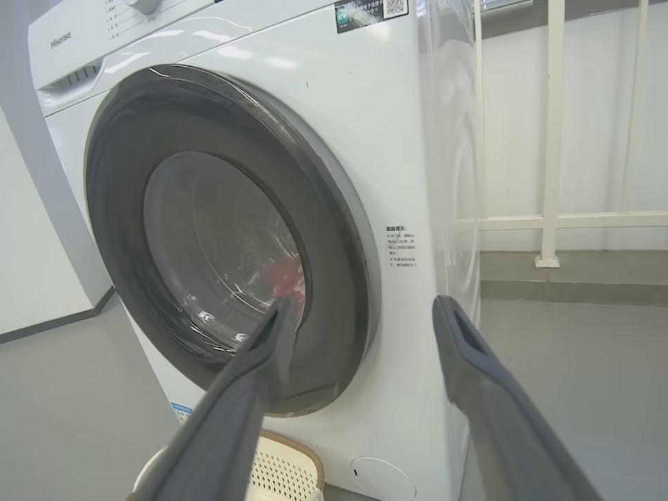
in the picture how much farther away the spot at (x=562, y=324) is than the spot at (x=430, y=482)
My estimate is 43.6 centimetres.
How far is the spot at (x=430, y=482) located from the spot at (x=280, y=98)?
My estimate is 51.8 centimetres.
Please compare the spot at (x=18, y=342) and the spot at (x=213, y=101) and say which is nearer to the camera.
The spot at (x=213, y=101) is in front.
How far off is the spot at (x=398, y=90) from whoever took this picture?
About 29.2 centimetres.
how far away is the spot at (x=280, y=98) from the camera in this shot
It's about 34.3 centimetres away.
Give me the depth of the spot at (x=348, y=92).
31.3 centimetres or so.
